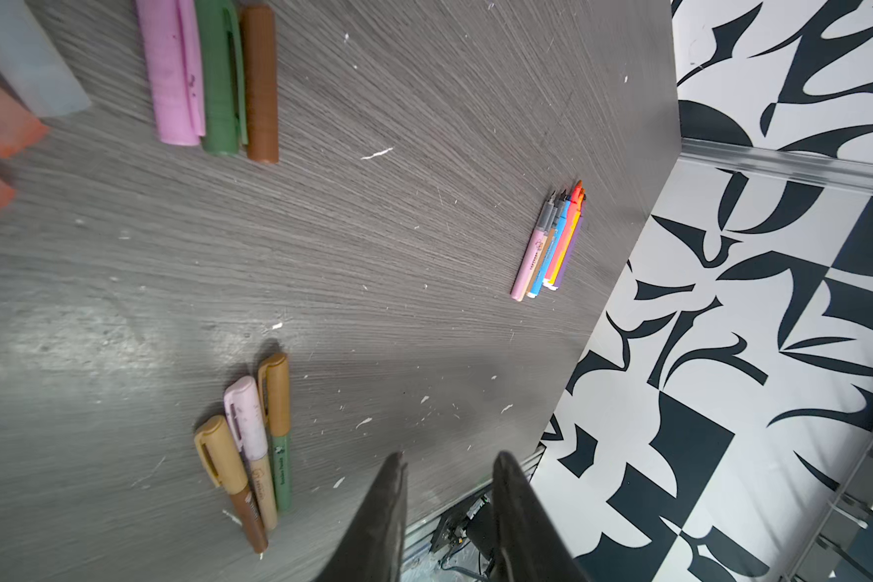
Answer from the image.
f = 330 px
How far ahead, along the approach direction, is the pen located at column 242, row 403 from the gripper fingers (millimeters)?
82 mm ahead.
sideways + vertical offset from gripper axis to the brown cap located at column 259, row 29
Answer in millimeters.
It's 76 mm left and 114 mm up in the gripper's frame.
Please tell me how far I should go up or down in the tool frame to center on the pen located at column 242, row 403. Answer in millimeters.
In gripper coordinates, the vertical correction needed to align with the pen located at column 242, row 403 is 58 mm down.
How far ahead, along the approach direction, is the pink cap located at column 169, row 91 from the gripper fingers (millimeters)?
80 mm ahead.
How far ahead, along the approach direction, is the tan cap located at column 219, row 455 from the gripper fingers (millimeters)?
70 mm ahead.
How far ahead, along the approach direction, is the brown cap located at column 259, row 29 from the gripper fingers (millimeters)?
104 mm ahead.
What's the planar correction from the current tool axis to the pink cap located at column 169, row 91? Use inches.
The sideways and vertical offset from the gripper's axis to the pink cap located at column 169, row 91 is 4.1 in left and 3.6 in up.
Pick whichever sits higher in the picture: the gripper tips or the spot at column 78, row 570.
The gripper tips are higher in the picture.
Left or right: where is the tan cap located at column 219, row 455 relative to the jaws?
I'm going with left.
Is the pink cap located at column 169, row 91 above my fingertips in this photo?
Yes.
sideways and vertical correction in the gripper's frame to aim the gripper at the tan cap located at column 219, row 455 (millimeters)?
The in-plane displacement from the gripper axis to the tan cap located at column 219, row 455 amounts to 133 mm left and 84 mm down.
